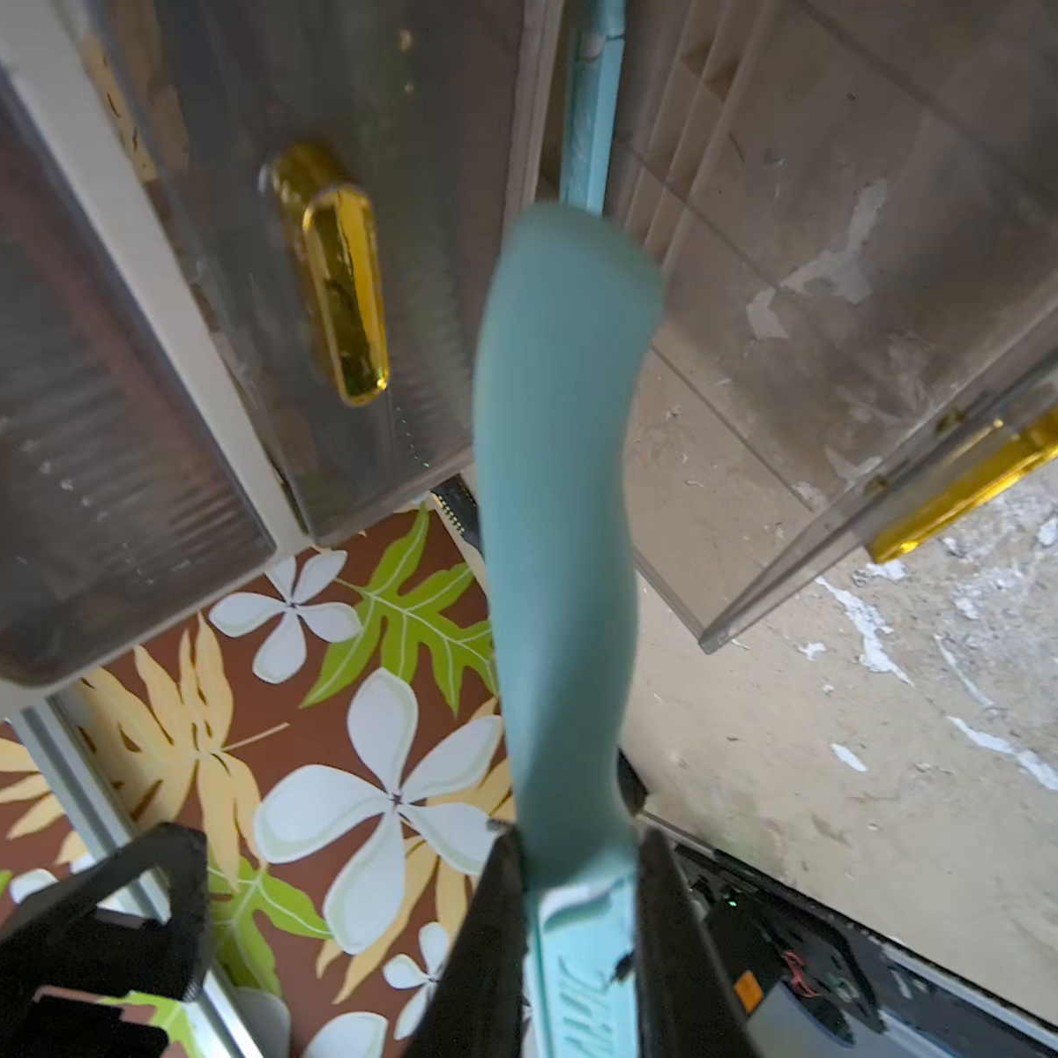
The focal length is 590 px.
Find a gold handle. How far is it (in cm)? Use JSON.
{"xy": [326, 214], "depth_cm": 9.2}
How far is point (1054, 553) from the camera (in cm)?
16.5
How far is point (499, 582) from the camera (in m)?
0.073
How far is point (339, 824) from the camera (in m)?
0.638
